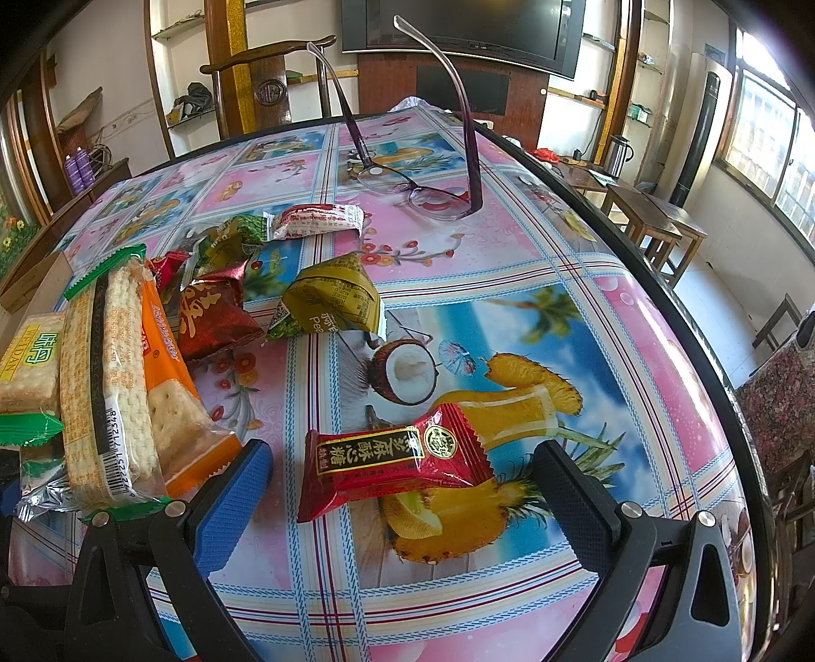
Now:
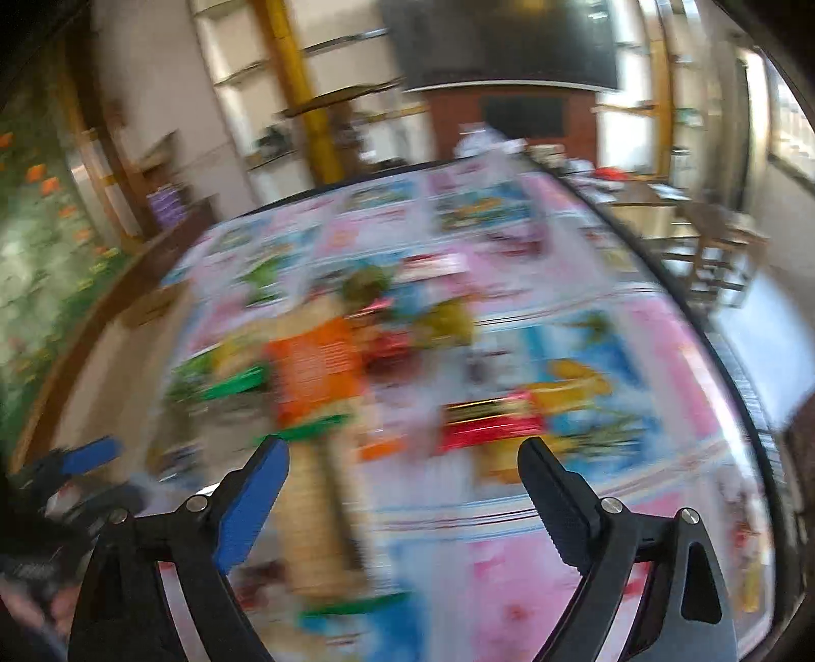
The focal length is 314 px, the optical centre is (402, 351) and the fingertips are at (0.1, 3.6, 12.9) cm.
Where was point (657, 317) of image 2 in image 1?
[630, 301]
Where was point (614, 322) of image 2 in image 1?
[575, 304]
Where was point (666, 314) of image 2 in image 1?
[639, 298]
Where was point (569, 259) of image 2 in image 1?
[510, 219]
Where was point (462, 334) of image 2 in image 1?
[357, 311]
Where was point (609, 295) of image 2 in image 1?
[564, 266]
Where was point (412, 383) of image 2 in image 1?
[279, 387]
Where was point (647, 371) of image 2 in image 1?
[626, 376]
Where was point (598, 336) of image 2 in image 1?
[554, 322]
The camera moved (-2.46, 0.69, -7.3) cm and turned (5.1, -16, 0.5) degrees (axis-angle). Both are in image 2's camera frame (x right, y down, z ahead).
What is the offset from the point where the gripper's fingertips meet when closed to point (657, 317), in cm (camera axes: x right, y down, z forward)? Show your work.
Same point in image 1: (630, 301)
Lens distortion: too large to triangulate
Depth by eye ≈ 18.2 cm
Right of the camera ≈ 19.8 cm
Down from the camera ≈ -2.7 cm
Offset = (right, down, depth) − fingertips = (19.8, -2.7, 18.2) − (0.1, 3.6, 12.9) = (19.7, -6.3, 5.3) cm
If I closed now, would that point be between the fingertips? no
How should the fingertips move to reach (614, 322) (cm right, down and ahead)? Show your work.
Same point in image 1: (575, 304)
Lens distortion: too large to triangulate
Depth by eye ≈ 19.4 cm
Right of the camera ≈ 15.8 cm
Down from the camera ≈ -2.2 cm
Offset = (right, down, depth) − fingertips = (15.8, -2.2, 19.4) − (0.1, 3.6, 12.9) = (15.7, -5.8, 6.5) cm
If I closed now, would that point be between the fingertips? no
